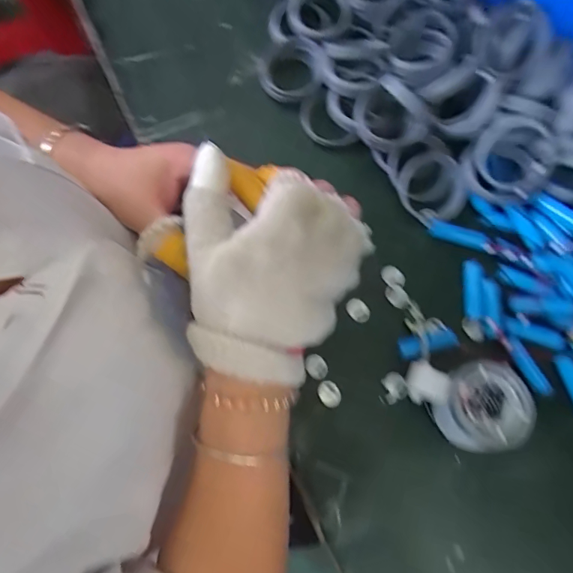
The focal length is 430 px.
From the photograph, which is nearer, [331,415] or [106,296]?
[106,296]

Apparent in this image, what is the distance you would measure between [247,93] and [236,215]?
0.222 metres

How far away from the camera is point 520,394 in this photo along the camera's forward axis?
12.37 inches

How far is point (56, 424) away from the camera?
178 millimetres

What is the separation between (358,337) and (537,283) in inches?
6.39

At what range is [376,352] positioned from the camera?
0.368 metres

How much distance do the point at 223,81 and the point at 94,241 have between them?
0.252 m

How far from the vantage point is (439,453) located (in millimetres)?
353

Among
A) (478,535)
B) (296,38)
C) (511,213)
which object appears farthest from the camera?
(296,38)

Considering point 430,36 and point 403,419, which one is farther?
point 430,36

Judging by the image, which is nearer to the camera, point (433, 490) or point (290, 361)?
point (290, 361)

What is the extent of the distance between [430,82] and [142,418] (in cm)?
36.2

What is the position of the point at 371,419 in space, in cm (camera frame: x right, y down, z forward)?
(7.1, 11.1, 35.8)

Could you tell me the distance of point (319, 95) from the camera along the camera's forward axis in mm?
414

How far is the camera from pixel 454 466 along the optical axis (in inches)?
13.86

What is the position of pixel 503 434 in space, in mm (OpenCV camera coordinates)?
(155, 106, 307)

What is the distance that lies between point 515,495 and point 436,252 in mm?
209

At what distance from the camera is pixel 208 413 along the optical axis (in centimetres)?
25.4

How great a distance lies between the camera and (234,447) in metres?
0.251

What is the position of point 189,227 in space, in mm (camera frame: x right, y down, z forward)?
(-57, -34, 250)

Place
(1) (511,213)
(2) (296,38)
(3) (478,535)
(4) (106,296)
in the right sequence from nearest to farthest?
(4) (106,296) < (3) (478,535) < (1) (511,213) < (2) (296,38)

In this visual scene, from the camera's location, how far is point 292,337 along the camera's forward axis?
9.77 inches

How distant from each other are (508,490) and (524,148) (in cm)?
28.9
